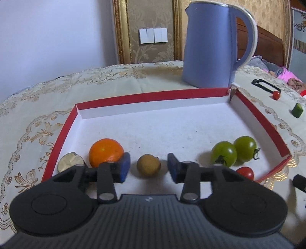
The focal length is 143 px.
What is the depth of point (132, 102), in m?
0.248
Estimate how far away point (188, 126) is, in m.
0.222
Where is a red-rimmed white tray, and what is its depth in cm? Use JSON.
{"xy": [153, 95], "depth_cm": 24.8}
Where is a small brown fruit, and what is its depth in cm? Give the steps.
Location: (148, 167)
Opposite edges: (137, 161), (159, 171)
Size in pixels = √((159 − 137)² + (171 − 161)²) = 24 px
Real size ≈ 2.6 cm
Depth = focal length × real size / size in pixels = 143 × 2.6 / 24 = 15.5 cm
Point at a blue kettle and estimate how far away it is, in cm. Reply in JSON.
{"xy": [212, 45], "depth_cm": 27.1}
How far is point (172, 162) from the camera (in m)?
0.117
